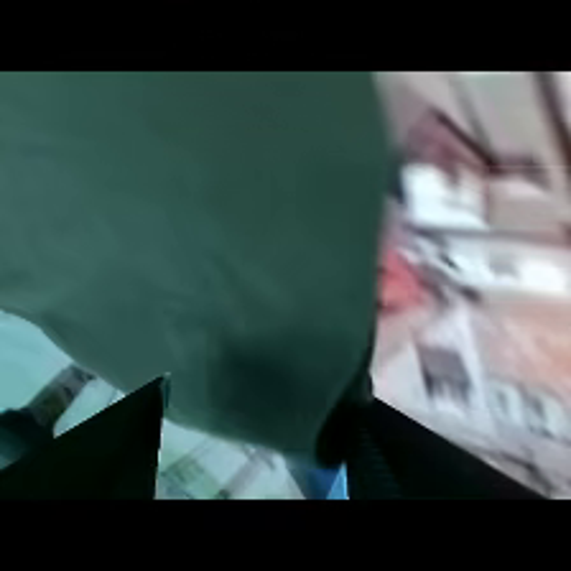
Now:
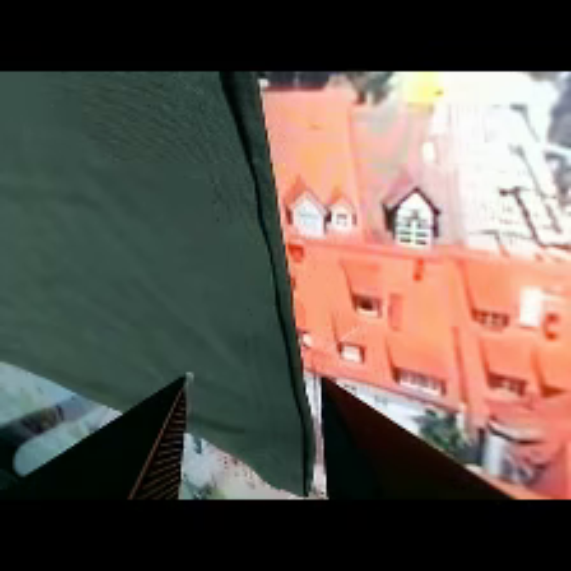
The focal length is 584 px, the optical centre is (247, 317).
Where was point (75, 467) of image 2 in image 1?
on the gripper
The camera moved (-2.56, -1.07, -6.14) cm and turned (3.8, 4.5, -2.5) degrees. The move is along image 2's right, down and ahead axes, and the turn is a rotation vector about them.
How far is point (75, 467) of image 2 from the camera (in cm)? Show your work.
In image 1: it moves with the camera, so can't triangulate
Estimated depth ≈ 14.8 cm
